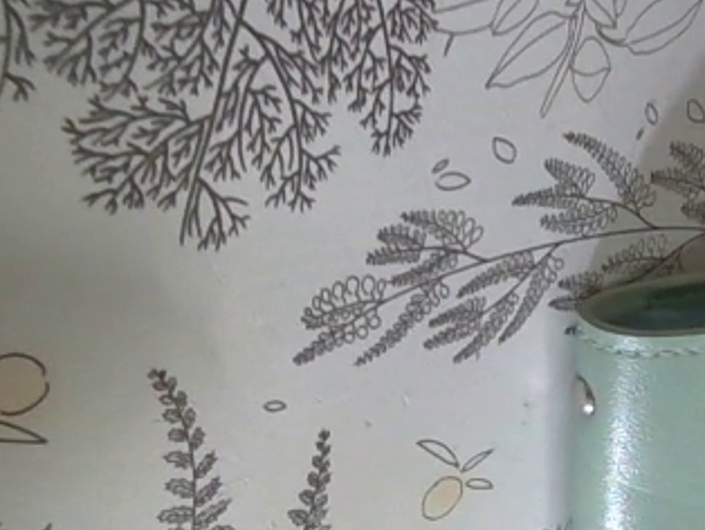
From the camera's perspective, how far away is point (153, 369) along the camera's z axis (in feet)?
0.349

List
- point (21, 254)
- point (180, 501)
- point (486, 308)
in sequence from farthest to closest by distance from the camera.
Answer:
point (486, 308)
point (180, 501)
point (21, 254)

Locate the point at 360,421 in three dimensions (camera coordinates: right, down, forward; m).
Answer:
(0.001, 0.023, 0.128)

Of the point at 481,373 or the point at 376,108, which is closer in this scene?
the point at 376,108

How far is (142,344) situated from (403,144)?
4.2 centimetres

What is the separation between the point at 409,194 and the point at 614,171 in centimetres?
4.4

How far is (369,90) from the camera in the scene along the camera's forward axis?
0.112 m

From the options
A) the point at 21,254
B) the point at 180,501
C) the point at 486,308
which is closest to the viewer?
the point at 21,254

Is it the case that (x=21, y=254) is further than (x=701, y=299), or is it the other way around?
(x=701, y=299)

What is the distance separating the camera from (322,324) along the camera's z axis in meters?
0.119

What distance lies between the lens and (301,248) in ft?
0.371

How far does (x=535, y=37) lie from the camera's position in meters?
0.125

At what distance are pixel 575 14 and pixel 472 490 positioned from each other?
80mm

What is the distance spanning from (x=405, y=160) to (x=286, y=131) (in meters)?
0.019

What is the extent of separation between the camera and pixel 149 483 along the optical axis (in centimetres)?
11.1

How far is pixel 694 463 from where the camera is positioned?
0.463 feet

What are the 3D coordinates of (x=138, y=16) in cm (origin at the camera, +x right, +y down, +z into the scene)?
(-2.2, -2.5, 9.3)

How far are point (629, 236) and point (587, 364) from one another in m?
0.028

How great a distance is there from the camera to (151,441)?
109 millimetres

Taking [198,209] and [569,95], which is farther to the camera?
[569,95]

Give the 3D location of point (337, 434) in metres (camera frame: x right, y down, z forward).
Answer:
(-0.002, 0.024, 0.126)

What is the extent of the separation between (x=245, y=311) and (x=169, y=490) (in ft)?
0.081

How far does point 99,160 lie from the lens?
0.095 meters
